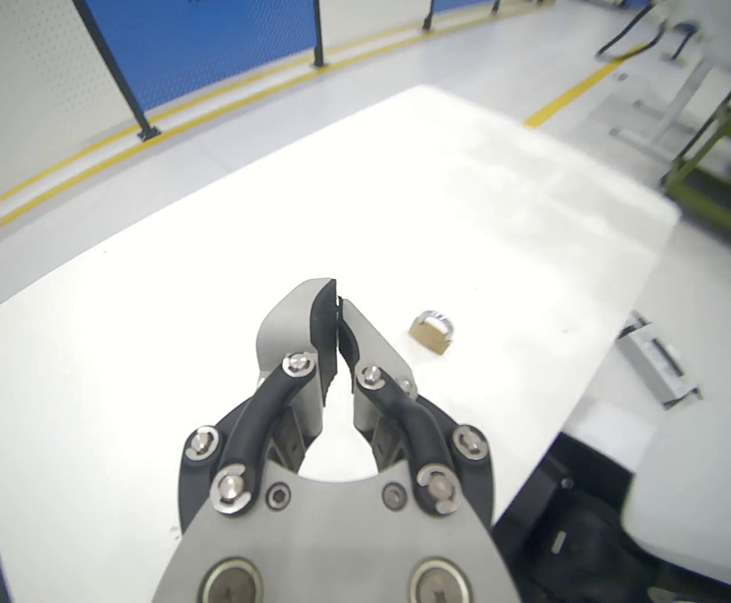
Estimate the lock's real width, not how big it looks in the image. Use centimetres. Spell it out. four centimetres
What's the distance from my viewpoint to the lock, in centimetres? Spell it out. twenty-nine centimetres
